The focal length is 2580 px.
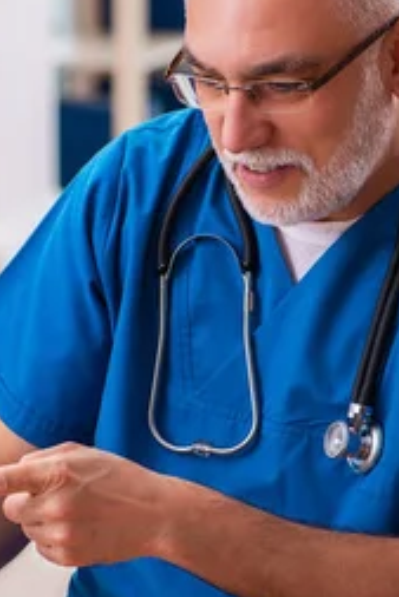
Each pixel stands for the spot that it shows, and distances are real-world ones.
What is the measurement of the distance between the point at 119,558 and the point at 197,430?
0.83ft

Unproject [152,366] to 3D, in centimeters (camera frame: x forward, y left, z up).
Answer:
(211, 4, -6)

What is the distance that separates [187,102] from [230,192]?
123mm

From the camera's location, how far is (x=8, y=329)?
2187 millimetres

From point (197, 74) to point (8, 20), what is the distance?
15.0 ft

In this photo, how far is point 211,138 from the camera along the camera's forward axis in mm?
2026

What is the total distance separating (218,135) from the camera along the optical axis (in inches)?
76.4

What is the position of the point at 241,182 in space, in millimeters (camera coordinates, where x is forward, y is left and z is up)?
(1962, -32, 88)

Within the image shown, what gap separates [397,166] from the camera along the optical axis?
204cm

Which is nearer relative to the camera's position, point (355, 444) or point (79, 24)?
point (355, 444)

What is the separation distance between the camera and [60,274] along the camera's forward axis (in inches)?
85.0

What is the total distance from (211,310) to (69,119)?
4879mm

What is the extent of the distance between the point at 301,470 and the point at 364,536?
0.32 ft

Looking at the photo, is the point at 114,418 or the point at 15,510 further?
the point at 114,418

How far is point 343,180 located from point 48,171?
477 centimetres

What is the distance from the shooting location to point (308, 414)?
2.01 metres

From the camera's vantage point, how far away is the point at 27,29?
6.53m

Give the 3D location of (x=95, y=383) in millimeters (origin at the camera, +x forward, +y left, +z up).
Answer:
(2160, 87, -71)

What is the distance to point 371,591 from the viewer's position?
6.25 feet

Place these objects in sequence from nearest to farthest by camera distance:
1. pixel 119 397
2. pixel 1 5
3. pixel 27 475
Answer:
1. pixel 27 475
2. pixel 119 397
3. pixel 1 5

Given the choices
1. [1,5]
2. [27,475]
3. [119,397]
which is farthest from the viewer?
[1,5]

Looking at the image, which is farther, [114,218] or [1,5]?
[1,5]

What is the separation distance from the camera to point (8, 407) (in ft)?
7.09
